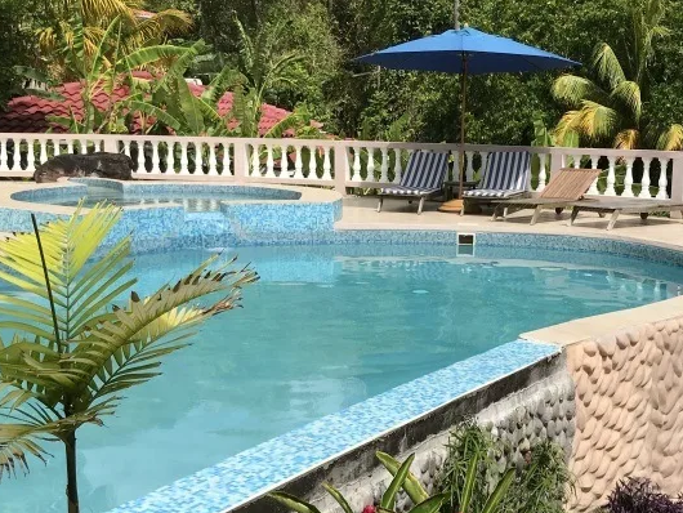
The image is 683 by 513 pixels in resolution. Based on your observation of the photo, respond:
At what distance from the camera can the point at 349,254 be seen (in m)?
14.6

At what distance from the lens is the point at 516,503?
21.7ft

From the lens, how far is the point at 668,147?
21.4 metres

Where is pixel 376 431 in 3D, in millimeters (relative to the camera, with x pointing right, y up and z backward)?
(181, -884, -5404)

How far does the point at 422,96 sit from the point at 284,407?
63.1 ft

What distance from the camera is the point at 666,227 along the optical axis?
1445 cm

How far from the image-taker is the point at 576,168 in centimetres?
1581

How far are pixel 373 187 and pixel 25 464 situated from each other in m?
14.5

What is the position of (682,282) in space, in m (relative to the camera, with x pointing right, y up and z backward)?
(3.93, -0.30, -12.16)

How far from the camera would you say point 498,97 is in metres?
23.6

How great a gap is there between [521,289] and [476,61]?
584cm

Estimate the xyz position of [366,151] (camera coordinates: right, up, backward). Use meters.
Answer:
(0.43, 1.77, -18.13)

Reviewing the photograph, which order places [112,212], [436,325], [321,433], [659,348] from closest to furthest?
[112,212] < [321,433] < [659,348] < [436,325]

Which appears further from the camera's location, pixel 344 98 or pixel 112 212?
pixel 344 98

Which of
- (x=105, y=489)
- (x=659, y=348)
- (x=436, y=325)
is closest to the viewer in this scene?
(x=105, y=489)

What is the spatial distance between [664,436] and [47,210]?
325 inches

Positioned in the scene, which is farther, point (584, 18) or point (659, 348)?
point (584, 18)

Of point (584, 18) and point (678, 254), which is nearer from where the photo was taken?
point (678, 254)

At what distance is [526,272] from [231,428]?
6449 mm

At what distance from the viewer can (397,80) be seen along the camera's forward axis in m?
29.4

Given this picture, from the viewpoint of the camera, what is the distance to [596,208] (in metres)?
15.0

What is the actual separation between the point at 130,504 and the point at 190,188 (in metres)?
14.1

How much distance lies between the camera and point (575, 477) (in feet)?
24.3
